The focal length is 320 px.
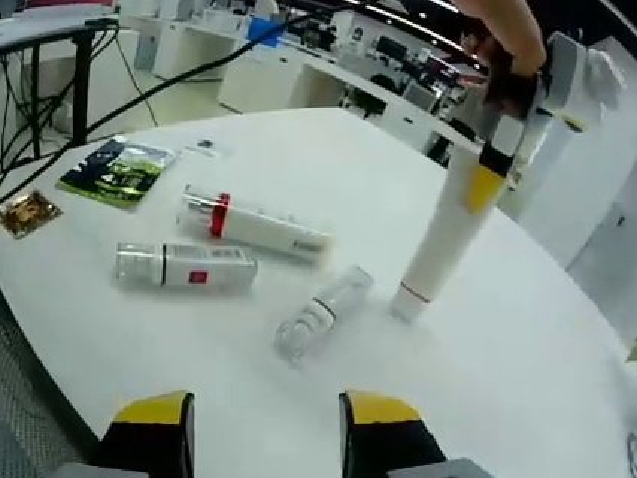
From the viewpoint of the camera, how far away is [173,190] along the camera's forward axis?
348 mm

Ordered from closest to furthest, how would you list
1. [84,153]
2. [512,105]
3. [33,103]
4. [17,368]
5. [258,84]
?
[17,368]
[512,105]
[84,153]
[33,103]
[258,84]

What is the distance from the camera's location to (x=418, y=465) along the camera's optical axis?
0.061 metres

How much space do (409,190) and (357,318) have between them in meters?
0.445

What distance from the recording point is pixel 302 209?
1.400 feet

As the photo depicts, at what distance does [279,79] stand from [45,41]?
2.587 m

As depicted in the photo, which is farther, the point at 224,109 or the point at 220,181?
the point at 224,109

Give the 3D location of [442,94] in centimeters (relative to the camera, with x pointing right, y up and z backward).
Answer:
(200.5, 223.8, -430.8)

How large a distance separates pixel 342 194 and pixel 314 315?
0.964 ft

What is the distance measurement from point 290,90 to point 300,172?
237.1cm

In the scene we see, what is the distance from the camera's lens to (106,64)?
135.5cm

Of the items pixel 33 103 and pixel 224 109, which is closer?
pixel 33 103

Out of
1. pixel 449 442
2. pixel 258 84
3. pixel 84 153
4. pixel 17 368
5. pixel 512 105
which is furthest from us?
pixel 258 84

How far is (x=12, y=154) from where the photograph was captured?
1.068 metres

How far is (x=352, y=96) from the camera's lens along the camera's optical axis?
352.4 cm

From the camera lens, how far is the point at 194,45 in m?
2.944

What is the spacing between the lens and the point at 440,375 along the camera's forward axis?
0.291m

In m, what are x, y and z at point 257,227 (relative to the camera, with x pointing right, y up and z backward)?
(-0.062, 0.012, -0.317)

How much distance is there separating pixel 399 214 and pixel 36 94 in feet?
5.215

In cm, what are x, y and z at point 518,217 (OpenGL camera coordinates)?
(176.4, 21.1, -235.4)

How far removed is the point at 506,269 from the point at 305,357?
1.807ft

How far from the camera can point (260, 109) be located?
273.5 centimetres

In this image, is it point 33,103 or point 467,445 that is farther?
point 33,103
